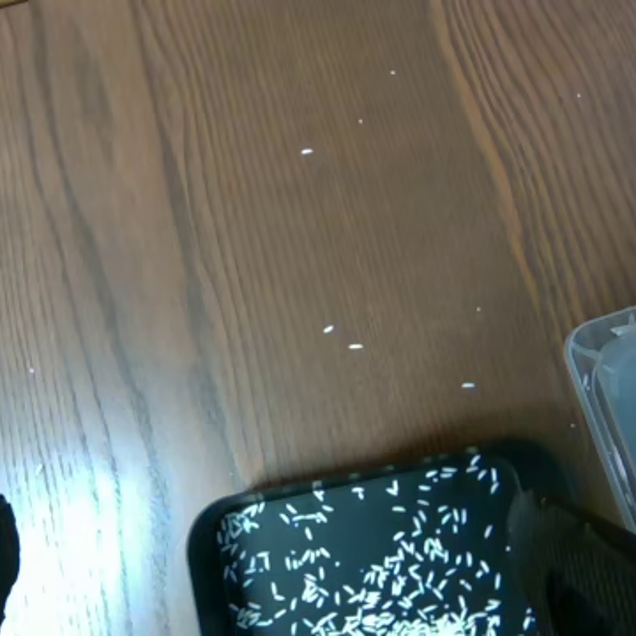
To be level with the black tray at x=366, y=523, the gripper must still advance 16.0 cm.
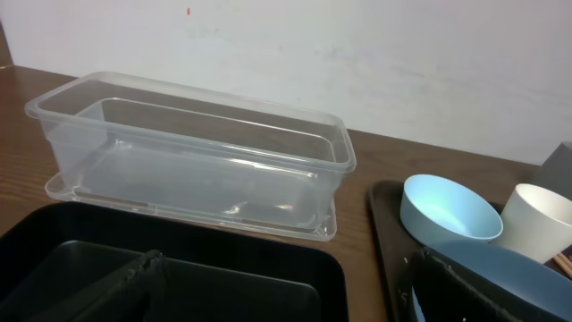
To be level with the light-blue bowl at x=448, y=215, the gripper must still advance 26.0 cm.
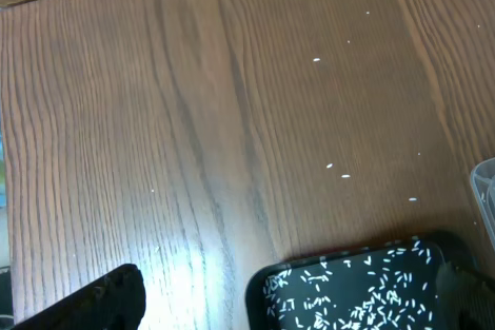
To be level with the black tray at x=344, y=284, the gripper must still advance 15.9 cm.
